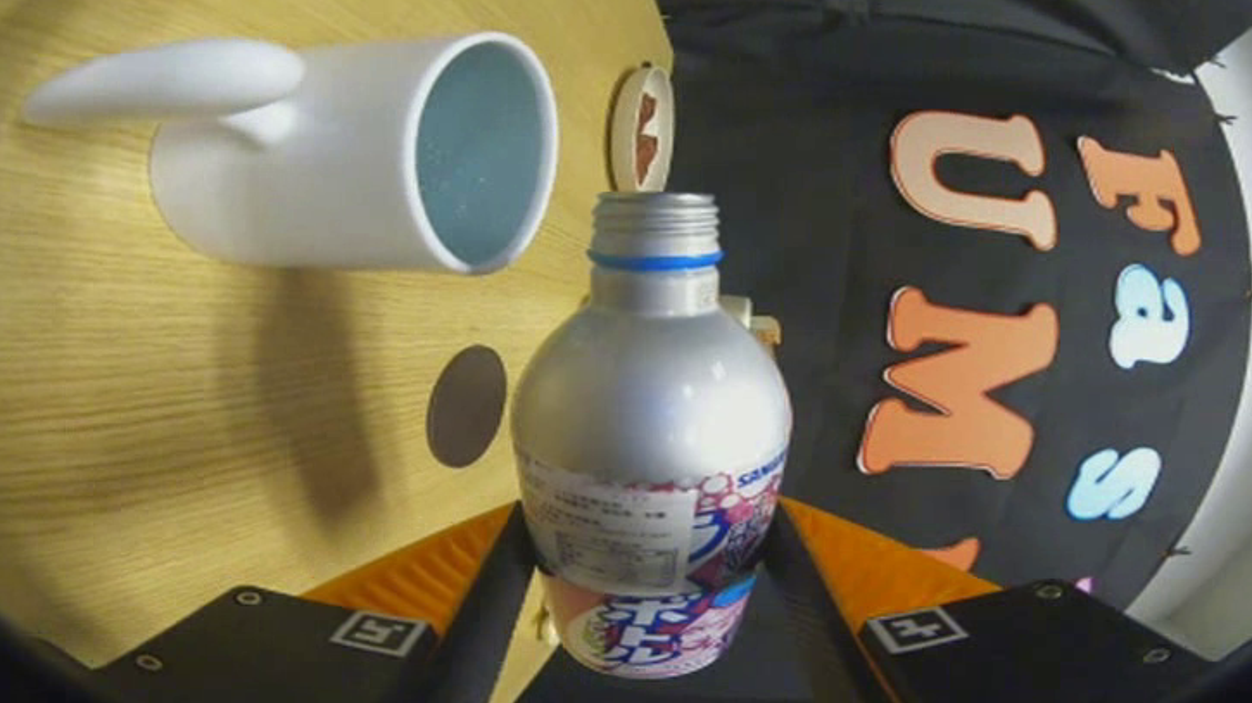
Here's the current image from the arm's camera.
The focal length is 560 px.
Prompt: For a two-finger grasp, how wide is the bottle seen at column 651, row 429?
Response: About 0.062 m, judging by the image.

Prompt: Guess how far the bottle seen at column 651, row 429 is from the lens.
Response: Looks like 0.106 m.

